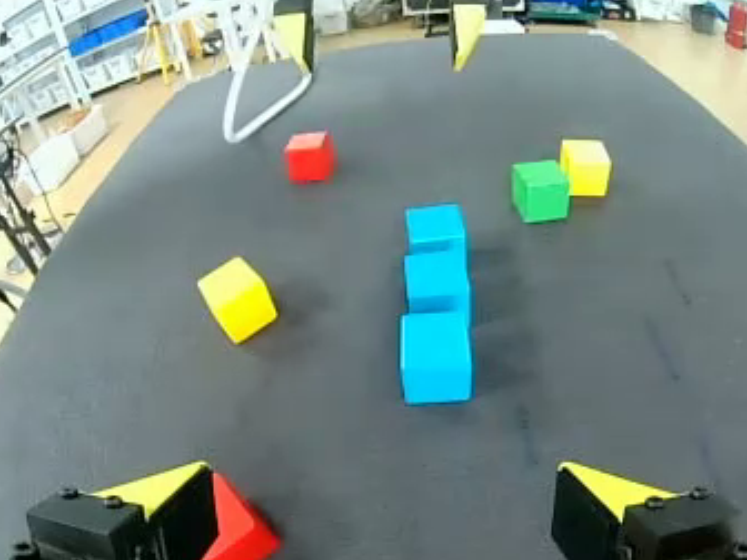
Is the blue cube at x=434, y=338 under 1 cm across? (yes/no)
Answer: no
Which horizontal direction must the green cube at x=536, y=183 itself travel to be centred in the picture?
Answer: left
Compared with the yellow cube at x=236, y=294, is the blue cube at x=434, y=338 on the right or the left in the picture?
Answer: right
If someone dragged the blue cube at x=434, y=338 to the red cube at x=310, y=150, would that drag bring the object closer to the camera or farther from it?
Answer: farther
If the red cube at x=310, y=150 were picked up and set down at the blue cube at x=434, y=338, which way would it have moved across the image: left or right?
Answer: right
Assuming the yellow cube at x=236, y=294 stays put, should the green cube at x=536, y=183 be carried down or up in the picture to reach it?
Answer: down
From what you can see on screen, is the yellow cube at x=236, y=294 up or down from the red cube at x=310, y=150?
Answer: down
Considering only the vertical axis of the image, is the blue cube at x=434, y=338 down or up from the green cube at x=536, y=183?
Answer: down
